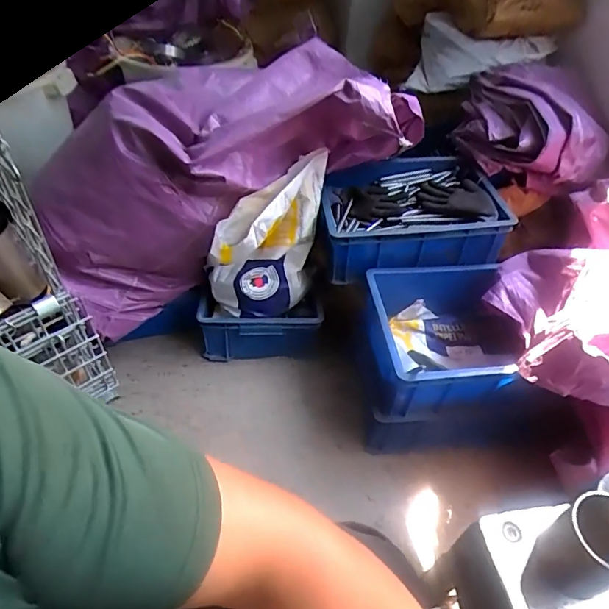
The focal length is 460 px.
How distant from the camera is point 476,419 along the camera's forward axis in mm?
922

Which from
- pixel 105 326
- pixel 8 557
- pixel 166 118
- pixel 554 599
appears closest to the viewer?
pixel 8 557

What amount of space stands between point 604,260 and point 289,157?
645mm

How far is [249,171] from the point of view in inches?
35.21

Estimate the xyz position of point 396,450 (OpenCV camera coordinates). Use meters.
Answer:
(0.198, 0.314, 0.987)

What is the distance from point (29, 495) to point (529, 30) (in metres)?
1.490

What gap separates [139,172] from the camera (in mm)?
848

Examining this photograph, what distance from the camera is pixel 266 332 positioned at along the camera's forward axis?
1105 mm

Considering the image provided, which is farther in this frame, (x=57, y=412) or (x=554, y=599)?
(x=554, y=599)

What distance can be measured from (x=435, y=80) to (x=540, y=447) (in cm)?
98.5

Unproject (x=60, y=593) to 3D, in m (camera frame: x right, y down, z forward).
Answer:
(-0.120, 0.143, 0.227)

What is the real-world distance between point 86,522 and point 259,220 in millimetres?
701

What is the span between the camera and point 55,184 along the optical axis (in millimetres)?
1034

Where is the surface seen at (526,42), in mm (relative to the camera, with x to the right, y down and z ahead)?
(586, -690, 1210)

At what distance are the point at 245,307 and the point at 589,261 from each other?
705 millimetres

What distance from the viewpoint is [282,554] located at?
0.298 meters

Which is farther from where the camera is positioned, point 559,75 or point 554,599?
point 559,75

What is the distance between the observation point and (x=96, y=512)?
233 millimetres

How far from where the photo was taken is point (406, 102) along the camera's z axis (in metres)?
0.861

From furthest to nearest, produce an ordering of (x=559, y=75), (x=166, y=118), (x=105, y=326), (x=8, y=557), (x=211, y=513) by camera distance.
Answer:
(x=559, y=75)
(x=105, y=326)
(x=166, y=118)
(x=211, y=513)
(x=8, y=557)

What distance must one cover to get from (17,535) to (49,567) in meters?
0.026

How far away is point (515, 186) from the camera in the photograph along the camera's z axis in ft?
3.719

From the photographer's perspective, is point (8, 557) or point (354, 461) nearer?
point (8, 557)
